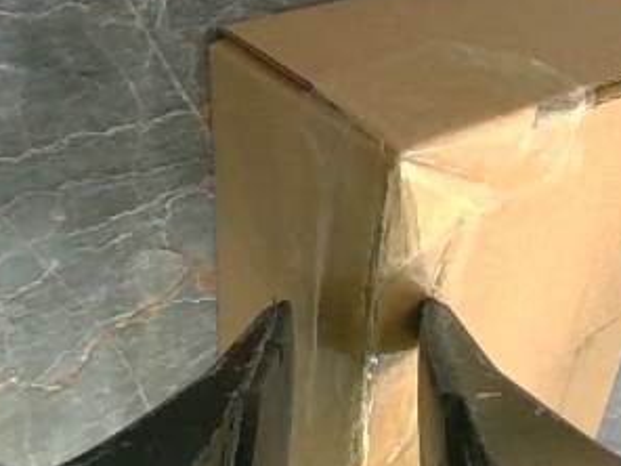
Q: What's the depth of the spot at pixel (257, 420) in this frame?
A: About 95 millimetres from the camera.
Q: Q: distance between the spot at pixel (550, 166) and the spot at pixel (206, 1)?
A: Estimated: 68 millimetres.
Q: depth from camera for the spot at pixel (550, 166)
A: Its depth is about 144 millimetres.
